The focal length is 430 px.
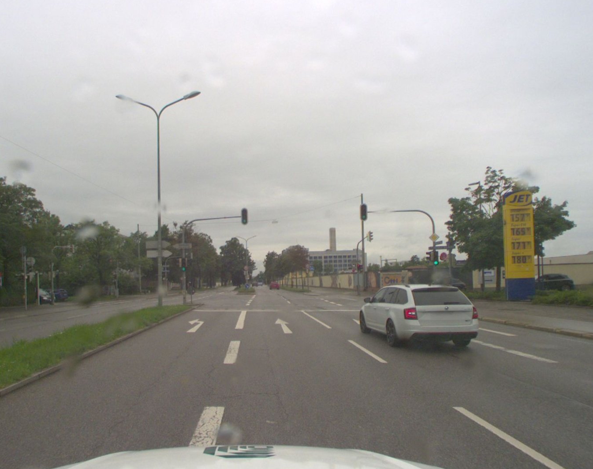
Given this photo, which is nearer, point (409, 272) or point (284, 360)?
point (284, 360)

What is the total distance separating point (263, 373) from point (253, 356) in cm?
168

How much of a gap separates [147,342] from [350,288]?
5121 cm

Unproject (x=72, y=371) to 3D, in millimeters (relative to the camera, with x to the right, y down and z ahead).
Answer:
(-3880, 2309, 6689)

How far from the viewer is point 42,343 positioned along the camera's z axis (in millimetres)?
8303

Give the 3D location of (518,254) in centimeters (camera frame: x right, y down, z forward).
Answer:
(1168, 124, 2520)

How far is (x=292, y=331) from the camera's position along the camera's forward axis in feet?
43.1

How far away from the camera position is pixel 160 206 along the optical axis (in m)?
20.2

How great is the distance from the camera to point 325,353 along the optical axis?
8996 mm

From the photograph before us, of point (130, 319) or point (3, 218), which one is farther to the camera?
point (3, 218)

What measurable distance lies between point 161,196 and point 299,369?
15154 millimetres

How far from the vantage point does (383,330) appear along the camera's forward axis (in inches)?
435

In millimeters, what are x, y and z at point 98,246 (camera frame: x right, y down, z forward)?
(-27997, 1528, 56970)

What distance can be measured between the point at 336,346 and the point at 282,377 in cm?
385

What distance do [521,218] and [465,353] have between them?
1859 centimetres

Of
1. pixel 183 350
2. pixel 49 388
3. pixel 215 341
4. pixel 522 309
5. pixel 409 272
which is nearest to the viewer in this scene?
pixel 49 388

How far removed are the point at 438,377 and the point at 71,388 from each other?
18.5 ft

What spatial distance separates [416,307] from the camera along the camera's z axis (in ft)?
30.2

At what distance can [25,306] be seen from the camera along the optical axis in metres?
31.2

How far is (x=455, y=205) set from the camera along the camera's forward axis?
30.4 metres

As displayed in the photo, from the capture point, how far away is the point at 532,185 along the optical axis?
30.3m

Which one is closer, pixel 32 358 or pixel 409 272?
pixel 32 358

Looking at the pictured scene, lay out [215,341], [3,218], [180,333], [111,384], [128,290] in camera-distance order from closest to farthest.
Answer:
[111,384] < [215,341] < [180,333] < [3,218] < [128,290]
